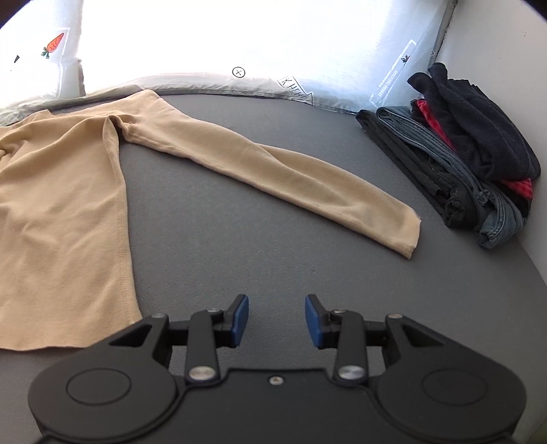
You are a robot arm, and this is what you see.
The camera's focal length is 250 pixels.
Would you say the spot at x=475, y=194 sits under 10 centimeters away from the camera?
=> No.
